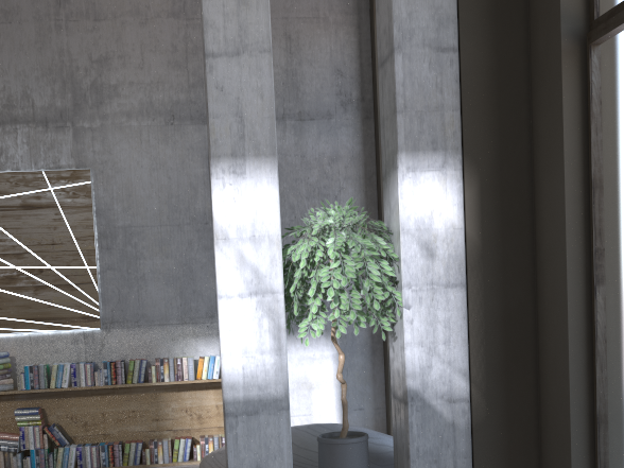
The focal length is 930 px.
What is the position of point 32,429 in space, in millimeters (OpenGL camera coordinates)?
(-2608, -1810, -8488)

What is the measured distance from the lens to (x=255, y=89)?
575 centimetres

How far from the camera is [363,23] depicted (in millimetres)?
9353

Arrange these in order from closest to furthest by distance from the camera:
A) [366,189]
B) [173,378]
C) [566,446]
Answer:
[566,446], [173,378], [366,189]

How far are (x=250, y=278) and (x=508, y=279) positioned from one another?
1.62 metres

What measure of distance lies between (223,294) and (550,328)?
2.00 m

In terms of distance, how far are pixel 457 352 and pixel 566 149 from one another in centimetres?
138

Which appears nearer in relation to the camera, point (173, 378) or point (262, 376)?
point (262, 376)

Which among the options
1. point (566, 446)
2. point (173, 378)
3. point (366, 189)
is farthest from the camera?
point (366, 189)

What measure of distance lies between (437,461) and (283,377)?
112cm

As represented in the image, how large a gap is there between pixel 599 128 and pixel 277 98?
14.3 ft

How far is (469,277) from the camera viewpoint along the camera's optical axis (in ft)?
19.2

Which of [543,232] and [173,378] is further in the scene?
[173,378]

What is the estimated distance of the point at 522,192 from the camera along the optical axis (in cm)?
591

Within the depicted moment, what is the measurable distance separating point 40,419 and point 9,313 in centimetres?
105

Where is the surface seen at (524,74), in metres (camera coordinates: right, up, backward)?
(1.31, 0.97, -5.95)

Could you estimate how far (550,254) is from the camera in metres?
5.64

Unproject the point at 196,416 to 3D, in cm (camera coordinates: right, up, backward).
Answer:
(-113, -178, -894)

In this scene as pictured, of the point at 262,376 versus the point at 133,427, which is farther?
the point at 133,427

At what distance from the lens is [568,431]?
5.38 metres

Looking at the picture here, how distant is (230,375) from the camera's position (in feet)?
18.5

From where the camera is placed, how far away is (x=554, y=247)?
5579 mm

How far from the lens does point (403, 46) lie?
5.88m
